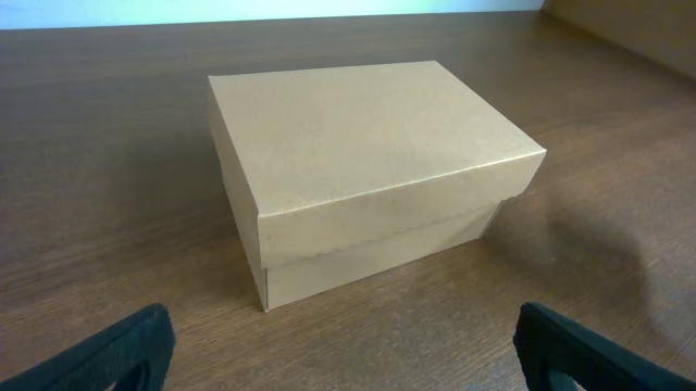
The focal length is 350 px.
Prompt: What's the camera's distance to the surface at (649,279)?
[a] 12.1 inches [b] 24.6 inches
Response: a

Prompt: Which is closer to where the photo was taken from, the surface at (116,102) or the surface at (473,281)?
[a] the surface at (473,281) [b] the surface at (116,102)
Response: a

Prompt: Work out how far the surface at (215,369) is from the camera's viewpoint.
[a] 1.8 inches [b] 3.8 inches [c] 8.1 inches
Response: c

Prompt: If you measured from the camera, would the surface at (131,37) or the surface at (30,146) be closer?
[a] the surface at (30,146) [b] the surface at (131,37)
Response: a

Prompt: Quick check: how far is the surface at (473,281) from the surface at (131,37)?
[a] 20.9 inches [b] 33.9 inches [c] 12.8 inches [d] 55.2 inches
Response: a

